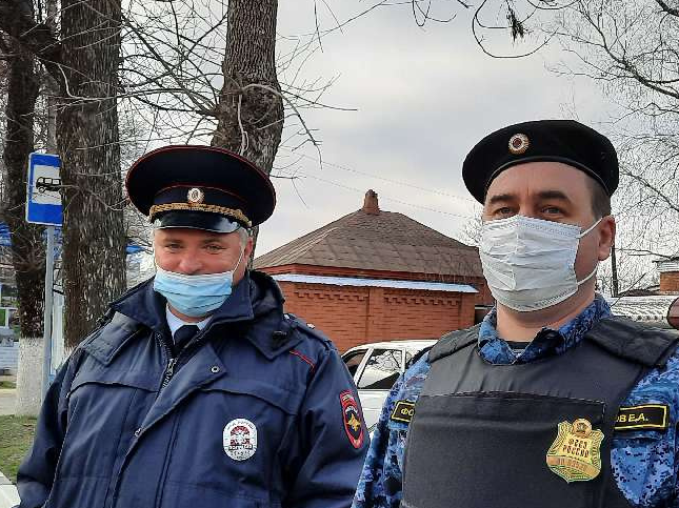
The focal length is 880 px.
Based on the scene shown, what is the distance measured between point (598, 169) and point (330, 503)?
3.38 ft

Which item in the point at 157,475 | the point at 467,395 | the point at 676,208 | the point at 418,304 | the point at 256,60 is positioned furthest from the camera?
the point at 418,304

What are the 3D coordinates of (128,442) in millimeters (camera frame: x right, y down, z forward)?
(-530, 479, 2234)

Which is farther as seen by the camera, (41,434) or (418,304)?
(418,304)

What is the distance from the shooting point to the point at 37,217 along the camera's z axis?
7275 mm

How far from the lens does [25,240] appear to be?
13943 mm

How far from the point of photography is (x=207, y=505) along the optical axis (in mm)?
2102

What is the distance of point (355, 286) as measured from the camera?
25951mm

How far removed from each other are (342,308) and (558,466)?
24480 mm

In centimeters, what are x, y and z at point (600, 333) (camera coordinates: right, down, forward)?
(48, 15, 159)

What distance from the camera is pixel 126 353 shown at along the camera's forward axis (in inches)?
95.5

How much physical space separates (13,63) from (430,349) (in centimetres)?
898

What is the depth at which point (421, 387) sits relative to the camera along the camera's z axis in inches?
70.0

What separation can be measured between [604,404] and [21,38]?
6.55m

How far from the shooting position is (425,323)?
89.3 ft

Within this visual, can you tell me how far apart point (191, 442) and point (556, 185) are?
42.9 inches

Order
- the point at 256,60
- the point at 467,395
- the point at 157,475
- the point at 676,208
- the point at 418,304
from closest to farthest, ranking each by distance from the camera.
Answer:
the point at 467,395
the point at 157,475
the point at 256,60
the point at 676,208
the point at 418,304

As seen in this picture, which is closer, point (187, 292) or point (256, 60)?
point (187, 292)

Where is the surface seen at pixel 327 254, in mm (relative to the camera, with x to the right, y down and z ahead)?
(-316, 34, 26034)

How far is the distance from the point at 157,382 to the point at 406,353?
4957mm

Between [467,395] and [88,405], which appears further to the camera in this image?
[88,405]

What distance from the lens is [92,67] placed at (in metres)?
6.48

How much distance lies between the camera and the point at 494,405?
1.58 meters
